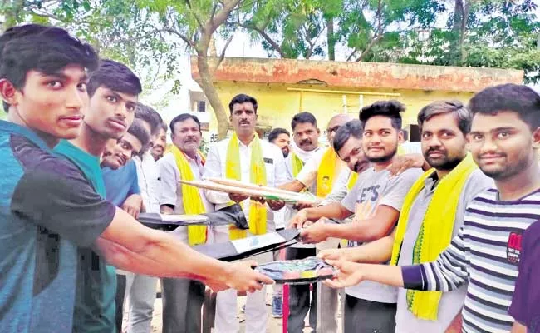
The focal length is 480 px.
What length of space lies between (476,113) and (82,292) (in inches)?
57.0

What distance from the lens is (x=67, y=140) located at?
1511mm

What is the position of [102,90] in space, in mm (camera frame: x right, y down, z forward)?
(-565, -257, 1629)

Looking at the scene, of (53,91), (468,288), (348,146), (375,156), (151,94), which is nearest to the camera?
(53,91)

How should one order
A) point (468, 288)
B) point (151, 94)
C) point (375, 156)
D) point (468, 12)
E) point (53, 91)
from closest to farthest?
point (53, 91)
point (468, 288)
point (375, 156)
point (151, 94)
point (468, 12)

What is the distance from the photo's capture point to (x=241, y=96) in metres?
3.44

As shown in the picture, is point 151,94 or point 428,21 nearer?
point 151,94

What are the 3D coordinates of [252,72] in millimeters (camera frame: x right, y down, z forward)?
(-226, -1238, 6391)

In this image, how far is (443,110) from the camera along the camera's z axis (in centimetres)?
199

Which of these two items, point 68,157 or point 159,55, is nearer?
point 68,157

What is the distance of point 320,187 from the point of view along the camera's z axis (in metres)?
3.63

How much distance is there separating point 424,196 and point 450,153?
22 cm

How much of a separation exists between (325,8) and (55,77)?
9.24 meters

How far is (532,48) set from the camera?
838cm

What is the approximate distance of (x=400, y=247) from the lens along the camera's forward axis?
2146 mm

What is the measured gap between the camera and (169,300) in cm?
295

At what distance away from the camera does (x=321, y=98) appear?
6.84 meters

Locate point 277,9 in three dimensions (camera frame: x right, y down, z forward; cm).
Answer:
(14, -282, 869)

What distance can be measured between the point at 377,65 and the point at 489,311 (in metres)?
5.54

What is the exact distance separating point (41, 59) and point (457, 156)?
1563 millimetres

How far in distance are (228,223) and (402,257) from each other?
1.09 metres

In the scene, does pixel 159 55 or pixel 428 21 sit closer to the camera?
pixel 159 55

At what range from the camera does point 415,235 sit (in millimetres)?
2051
